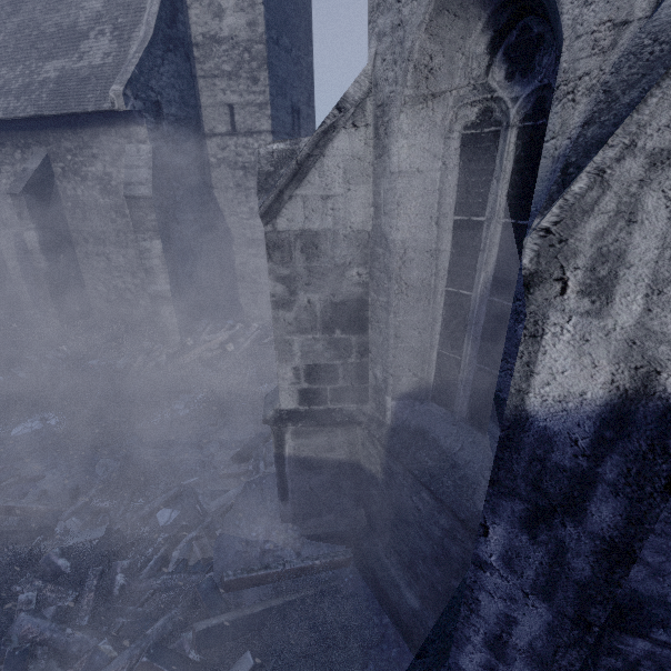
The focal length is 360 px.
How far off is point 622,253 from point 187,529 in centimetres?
631

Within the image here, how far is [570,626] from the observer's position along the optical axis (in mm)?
1381

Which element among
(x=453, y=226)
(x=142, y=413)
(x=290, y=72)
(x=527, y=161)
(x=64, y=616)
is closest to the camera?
(x=527, y=161)

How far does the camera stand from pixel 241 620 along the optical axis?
4.02 metres

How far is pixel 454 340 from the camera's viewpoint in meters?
3.49

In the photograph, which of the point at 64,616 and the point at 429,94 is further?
the point at 64,616

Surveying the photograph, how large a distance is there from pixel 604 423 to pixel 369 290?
3.00 m

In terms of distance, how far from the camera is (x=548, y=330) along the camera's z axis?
116 cm

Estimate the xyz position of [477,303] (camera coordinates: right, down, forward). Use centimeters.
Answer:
(129, -29, 323)

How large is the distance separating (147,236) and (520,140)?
32.2 ft

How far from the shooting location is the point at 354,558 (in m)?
5.19

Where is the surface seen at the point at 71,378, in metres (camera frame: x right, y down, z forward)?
(-7.08, 1.16, 9.63)

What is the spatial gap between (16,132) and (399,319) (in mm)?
15055

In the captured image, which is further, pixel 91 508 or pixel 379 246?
pixel 91 508

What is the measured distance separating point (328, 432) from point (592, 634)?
3458 mm

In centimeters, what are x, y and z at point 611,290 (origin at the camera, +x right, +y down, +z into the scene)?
(79, -13, 100)

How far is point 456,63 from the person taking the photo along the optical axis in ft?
8.96

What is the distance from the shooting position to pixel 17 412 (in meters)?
8.42

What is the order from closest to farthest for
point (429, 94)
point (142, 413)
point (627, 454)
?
point (627, 454) → point (429, 94) → point (142, 413)

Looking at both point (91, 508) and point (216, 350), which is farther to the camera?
point (216, 350)

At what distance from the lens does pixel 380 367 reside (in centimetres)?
409

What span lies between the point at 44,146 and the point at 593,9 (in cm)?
1499

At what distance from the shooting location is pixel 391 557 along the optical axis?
4724mm
